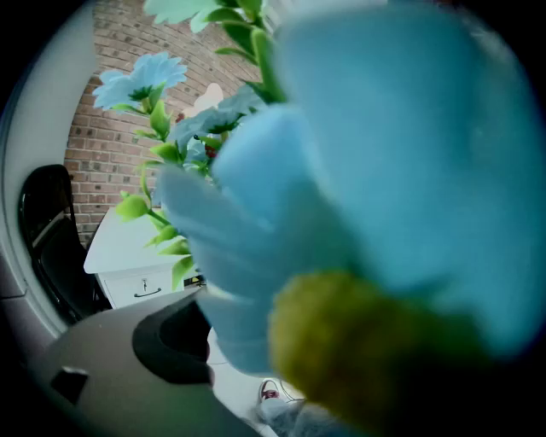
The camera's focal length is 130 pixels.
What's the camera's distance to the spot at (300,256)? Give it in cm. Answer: 6.6 cm
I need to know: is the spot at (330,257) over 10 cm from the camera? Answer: No
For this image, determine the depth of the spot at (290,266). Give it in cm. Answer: 6.7 cm
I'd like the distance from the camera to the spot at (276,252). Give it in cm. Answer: 6.9 cm
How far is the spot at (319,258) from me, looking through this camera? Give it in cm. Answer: 6.4 cm
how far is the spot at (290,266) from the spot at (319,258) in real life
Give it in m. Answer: 0.016 m
